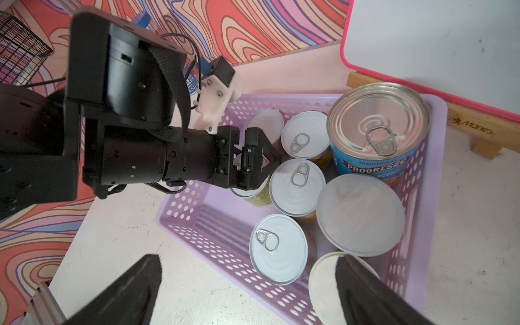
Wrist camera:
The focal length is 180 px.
The z-distance from the camera to the lavender basket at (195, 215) is 371 mm.
From the end effector fingertips to the small can at (296, 184) it is 168 mm.
To grasp the lavender basket, the jaws have to slide left.
